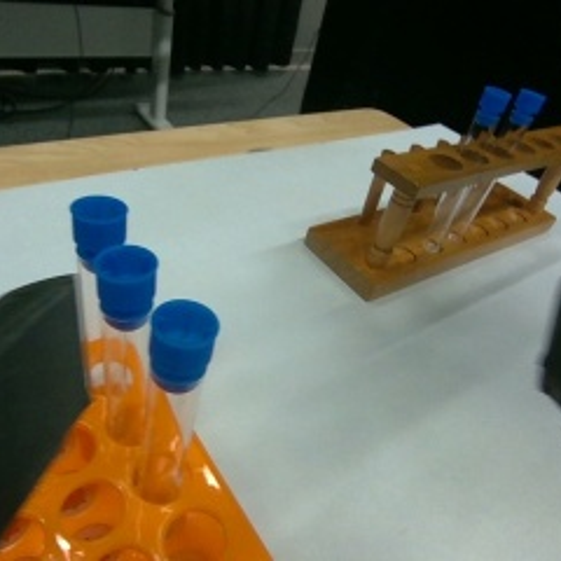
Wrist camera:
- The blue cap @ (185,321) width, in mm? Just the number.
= 14
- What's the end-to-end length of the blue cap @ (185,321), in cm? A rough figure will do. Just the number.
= 2
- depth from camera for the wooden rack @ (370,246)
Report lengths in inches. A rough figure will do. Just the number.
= 13
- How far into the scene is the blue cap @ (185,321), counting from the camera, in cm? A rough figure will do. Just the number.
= 12
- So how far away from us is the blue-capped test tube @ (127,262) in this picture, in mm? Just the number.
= 136
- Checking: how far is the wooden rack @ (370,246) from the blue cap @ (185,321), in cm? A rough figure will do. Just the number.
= 23
